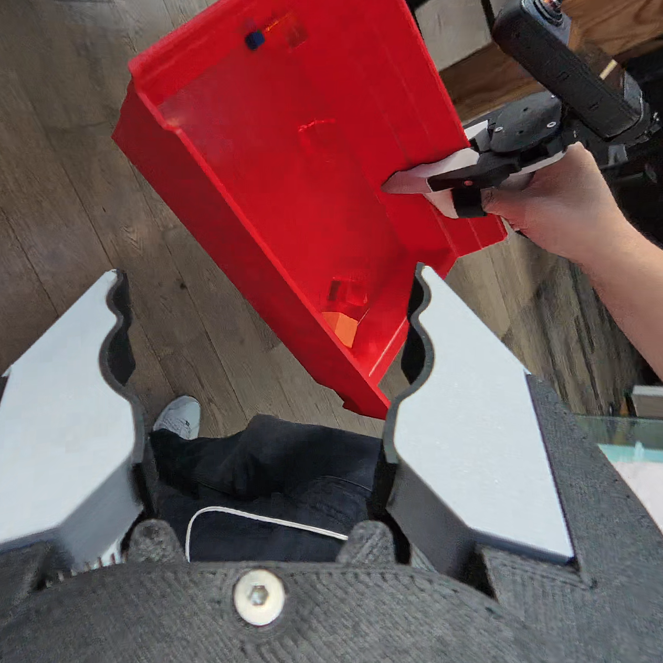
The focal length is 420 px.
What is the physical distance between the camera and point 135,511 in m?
0.072

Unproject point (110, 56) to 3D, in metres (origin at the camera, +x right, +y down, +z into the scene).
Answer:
(-0.580, -0.722, 0.982)

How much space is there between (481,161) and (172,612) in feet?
1.182

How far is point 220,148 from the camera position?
0.314m

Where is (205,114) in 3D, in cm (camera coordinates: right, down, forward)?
(-9.8, -16.7, 30.1)

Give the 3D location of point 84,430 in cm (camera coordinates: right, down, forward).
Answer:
(-4.5, 1.7, 7.2)

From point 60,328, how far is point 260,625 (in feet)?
0.257

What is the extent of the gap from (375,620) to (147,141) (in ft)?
0.818

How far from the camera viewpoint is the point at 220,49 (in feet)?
0.909

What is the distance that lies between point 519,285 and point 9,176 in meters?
2.909

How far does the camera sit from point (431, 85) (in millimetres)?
336

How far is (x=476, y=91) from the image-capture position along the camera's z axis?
1.416 meters

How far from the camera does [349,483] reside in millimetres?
448

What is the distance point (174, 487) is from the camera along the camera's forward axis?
0.679 meters

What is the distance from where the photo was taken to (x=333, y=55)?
13.68 inches

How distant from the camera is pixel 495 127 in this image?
1.150 feet
